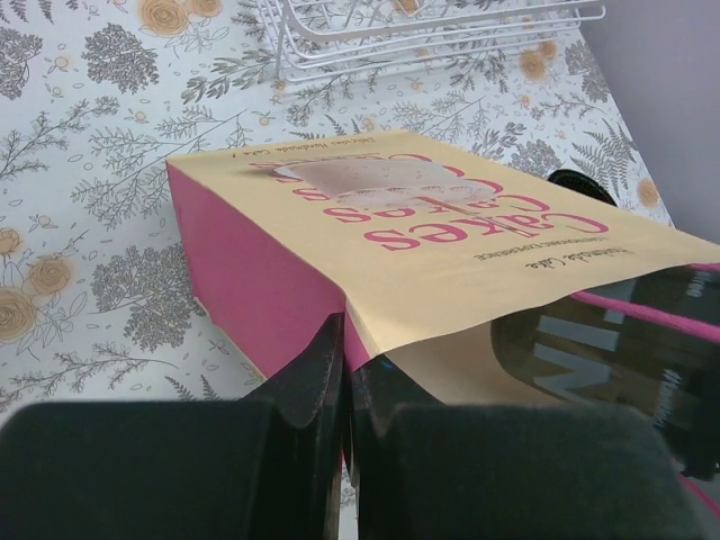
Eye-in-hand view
Guess how far pixel (59,511) is from the lens.
Answer:
1.1 in
Find the distance between pixel (678,199) and the camera.
1) 24.9 in
2) 91.1 in
3) 47.7 in
4) 13.0 in
Answer:
1
From the camera, how far is pixel (21,54)?
1) 13.9 in
2) 4.0 in
3) 7.5 in
Answer:
1
Can you tell how far pixel (47,92) is from the camera?
1) 14.1 in
2) 20.9 in
Answer:
1
What's the z-distance of pixel (539,379) from the camera?
1) 8.4 in
2) 5.8 in
Answer:
1
How far is pixel (376,341) from where the picture was taken?
1) 8.8 in
2) 2.1 in
3) 1.0 in
4) 4.3 in
Answer:
4
Give the depth of pixel (479,433) relative to the camera.
1) 1.2 in
2) 0.7 in
Answer:
1
